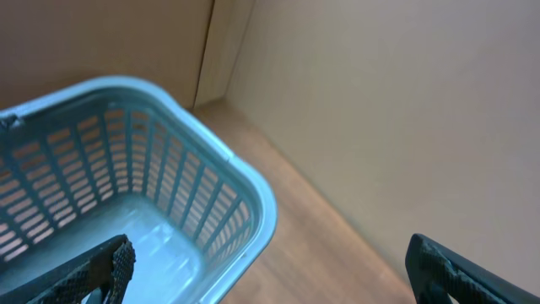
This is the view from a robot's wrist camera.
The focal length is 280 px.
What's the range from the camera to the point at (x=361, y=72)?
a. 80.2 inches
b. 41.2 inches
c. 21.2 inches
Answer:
c
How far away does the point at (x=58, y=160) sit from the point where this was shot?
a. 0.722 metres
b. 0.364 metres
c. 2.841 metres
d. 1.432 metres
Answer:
b
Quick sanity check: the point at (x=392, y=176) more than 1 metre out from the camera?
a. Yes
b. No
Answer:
b
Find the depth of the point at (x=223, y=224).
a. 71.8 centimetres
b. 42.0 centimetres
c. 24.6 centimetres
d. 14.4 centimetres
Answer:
b
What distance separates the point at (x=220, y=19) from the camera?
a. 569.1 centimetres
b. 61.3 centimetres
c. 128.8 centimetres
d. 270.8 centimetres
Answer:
b
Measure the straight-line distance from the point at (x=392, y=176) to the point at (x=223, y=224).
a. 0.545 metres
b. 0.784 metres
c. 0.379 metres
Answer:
c
